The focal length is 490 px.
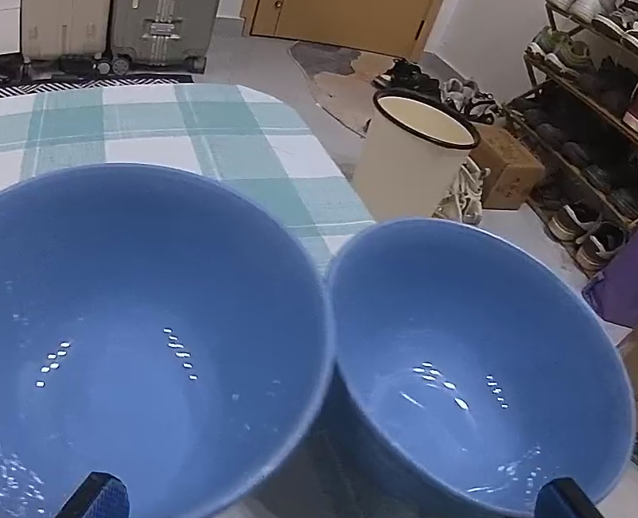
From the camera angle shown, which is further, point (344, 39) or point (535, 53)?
point (344, 39)

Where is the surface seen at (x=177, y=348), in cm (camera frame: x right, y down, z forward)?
(-8.6, 5.2, 28.1)

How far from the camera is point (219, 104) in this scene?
572mm

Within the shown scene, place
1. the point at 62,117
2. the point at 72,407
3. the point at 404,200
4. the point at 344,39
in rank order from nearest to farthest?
the point at 72,407
the point at 62,117
the point at 404,200
the point at 344,39

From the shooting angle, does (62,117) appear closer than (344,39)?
Yes

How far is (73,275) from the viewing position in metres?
0.269

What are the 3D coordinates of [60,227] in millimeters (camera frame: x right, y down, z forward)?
(-152, -24, 258)

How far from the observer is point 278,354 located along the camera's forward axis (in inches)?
9.45

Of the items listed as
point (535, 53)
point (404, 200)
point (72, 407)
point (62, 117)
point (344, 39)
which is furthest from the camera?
point (344, 39)

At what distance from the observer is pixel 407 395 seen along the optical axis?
31.8 centimetres

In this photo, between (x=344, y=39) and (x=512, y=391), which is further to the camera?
(x=344, y=39)

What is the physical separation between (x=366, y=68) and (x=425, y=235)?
2.787 m

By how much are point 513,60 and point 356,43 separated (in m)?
1.064

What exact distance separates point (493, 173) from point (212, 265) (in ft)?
6.015

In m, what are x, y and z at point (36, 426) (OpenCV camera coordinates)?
(-0.153, 0.084, 0.217)

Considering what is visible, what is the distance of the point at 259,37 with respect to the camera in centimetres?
277.2

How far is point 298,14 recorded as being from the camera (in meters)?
2.875

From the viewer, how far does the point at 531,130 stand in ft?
7.160

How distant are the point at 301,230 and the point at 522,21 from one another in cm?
289.3

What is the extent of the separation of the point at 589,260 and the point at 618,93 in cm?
78.5

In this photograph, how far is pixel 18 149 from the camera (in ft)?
1.383

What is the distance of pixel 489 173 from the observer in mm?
1915

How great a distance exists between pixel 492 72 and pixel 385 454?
315.8cm
